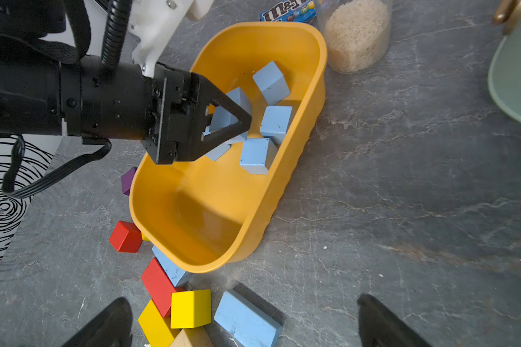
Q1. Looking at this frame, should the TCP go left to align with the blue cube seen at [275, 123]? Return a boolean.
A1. False

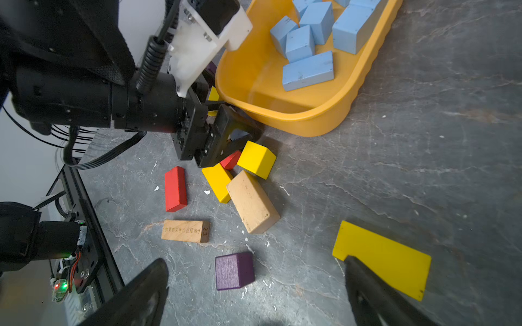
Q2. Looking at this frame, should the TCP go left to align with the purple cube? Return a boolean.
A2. True

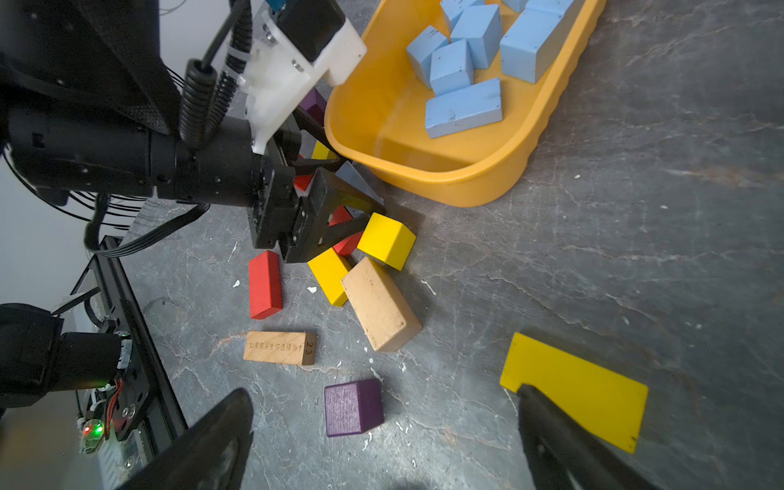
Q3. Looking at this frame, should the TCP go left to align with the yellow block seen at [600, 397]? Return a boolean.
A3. False

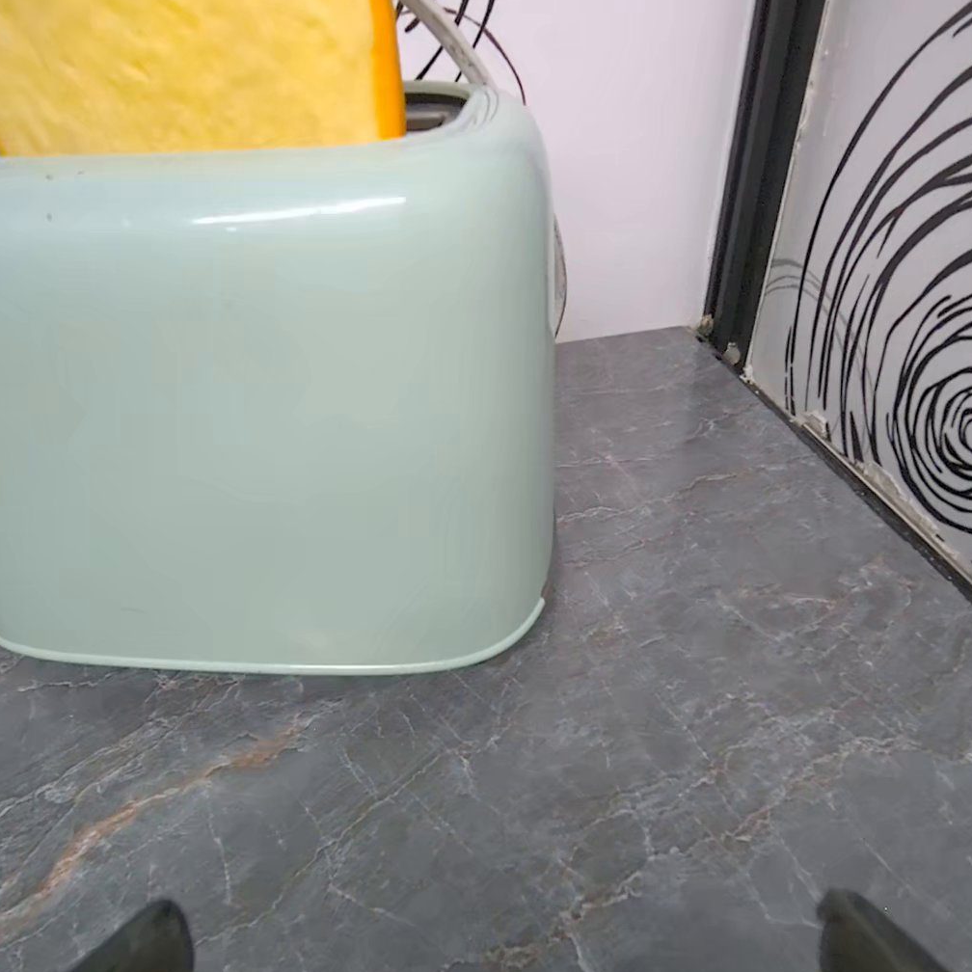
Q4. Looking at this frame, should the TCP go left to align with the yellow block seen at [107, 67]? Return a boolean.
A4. True

